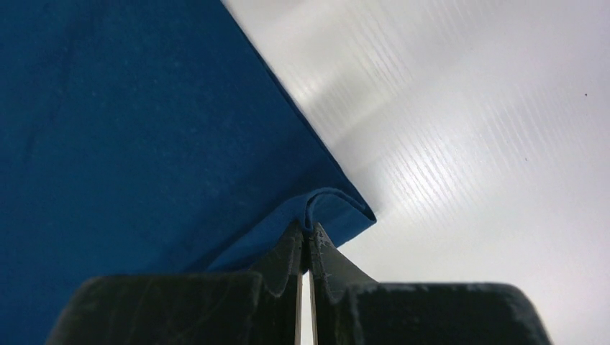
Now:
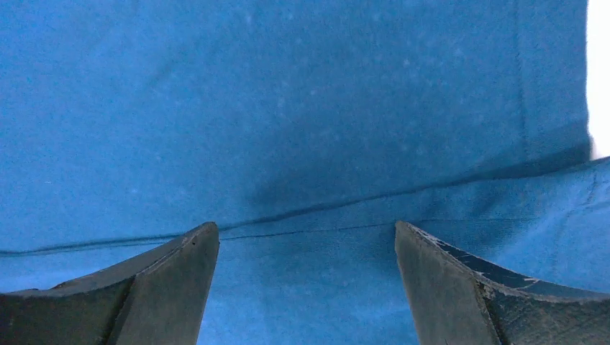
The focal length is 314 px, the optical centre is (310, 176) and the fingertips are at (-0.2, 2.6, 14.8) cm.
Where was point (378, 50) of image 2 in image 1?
[140, 96]
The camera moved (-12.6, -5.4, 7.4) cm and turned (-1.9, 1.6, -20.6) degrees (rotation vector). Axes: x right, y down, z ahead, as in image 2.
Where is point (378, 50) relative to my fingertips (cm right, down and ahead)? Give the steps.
Same point in image 1: (140, 96)
Lens distortion: small
Without the rotation = (140, 96) rotated by (1.9, -1.6, 20.6) degrees = (169, 26)
Parallax in x = 169 - 378 = -209 px
Pixels from centre = 169 - 310 = -141 px
Depth = (focal length · move right - pixels from centre · move ahead) / parallax = (314 · (-12.6) - (-141) · 7.4) / (-209) = (-3956.4 - (-1043.4)) / (-209) = -2913 / (-209) = 13.9 cm
Right of the camera = (x - centre x) · depth / focal length = (378 - 310) · 13.9 / 314 = 3.0 cm
Down from the camera = (y - centre y) · depth / focal length = (50 - 176) · 13.9 / 314 = -5.6 cm
Offset = (right, down, depth) - fingertips = (3.0, -5.6, 13.9) - (-0.2, 2.6, 14.8) = (3.2, -8.2, -0.9) cm
Between the fingers? no
